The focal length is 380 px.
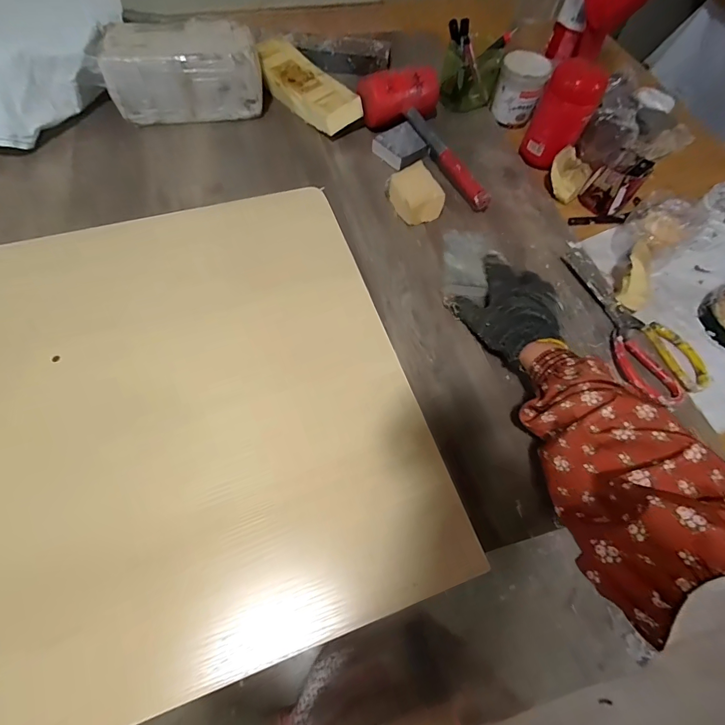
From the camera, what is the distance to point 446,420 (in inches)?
16.87

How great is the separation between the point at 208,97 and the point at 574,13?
2.035 feet

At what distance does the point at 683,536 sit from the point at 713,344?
413mm

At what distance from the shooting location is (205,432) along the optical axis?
2.308ft

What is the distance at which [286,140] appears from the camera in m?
0.64

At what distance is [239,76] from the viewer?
594 mm

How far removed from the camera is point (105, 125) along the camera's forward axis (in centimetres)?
62.6

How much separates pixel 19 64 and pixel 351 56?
0.52 m

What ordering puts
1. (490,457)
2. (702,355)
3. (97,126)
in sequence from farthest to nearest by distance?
(97,126) → (702,355) → (490,457)

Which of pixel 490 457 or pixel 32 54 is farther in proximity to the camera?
pixel 32 54

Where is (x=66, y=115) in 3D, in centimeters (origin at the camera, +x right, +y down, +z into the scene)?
(-46.9, -39.2, 59.7)

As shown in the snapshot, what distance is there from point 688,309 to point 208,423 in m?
0.79

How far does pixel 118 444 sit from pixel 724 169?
3.907 ft

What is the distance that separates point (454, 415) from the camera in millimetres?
433

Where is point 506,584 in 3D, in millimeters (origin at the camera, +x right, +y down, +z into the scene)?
(417, 642, 1087)

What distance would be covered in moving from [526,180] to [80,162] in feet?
2.34

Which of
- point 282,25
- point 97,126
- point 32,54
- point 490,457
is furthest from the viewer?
point 282,25

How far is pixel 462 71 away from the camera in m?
0.64

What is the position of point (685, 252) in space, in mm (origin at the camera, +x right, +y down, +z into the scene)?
(475, -162, 554)

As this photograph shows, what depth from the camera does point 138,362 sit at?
24.21 inches

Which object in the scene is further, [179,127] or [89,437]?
[179,127]

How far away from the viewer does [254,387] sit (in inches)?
29.36

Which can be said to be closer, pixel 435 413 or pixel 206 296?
pixel 435 413
